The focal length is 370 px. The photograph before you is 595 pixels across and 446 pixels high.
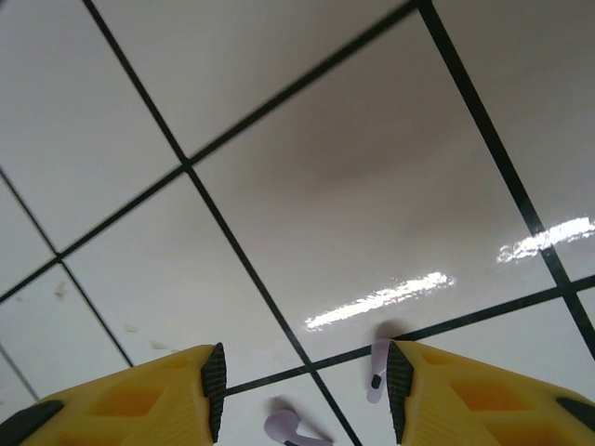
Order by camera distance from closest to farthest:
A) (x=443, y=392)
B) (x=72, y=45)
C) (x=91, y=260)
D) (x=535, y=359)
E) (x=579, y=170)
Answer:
(x=443, y=392) → (x=579, y=170) → (x=535, y=359) → (x=72, y=45) → (x=91, y=260)

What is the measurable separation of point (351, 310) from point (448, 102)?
3.20 inches

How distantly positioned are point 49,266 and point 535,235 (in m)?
0.223

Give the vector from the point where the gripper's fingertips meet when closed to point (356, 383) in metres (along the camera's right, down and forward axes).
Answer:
(0.023, 0.031, 0.060)

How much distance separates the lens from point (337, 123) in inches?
4.85

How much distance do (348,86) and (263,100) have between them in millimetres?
30

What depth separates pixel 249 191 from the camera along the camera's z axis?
14.2 centimetres

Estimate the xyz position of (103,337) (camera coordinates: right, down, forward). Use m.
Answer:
(-0.105, 0.060, 0.198)

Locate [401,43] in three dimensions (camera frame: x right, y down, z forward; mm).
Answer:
(31, -55, 110)

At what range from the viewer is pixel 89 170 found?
165 mm

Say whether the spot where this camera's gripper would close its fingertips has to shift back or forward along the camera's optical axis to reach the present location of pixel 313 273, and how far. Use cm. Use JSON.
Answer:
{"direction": "forward", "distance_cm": 5.0}

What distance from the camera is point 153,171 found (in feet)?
0.505

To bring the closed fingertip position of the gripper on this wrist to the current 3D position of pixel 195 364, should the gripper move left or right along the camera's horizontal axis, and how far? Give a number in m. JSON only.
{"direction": "left", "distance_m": 0.023}

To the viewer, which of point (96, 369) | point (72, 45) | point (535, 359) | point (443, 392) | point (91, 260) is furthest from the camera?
point (96, 369)

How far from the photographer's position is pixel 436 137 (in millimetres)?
115

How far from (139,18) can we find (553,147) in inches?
5.76

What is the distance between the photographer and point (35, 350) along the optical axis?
0.223 m

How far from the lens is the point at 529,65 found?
0.101 m

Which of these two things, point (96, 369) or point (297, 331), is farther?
point (96, 369)

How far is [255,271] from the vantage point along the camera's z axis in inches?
6.01

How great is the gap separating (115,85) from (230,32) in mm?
55

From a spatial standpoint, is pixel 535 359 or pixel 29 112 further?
pixel 29 112

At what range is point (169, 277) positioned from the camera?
169mm

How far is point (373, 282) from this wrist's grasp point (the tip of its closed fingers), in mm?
52

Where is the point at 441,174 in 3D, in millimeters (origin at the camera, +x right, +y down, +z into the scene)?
(46, -17, 117)

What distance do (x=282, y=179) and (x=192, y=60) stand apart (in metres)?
0.054

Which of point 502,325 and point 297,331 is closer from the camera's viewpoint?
point 502,325
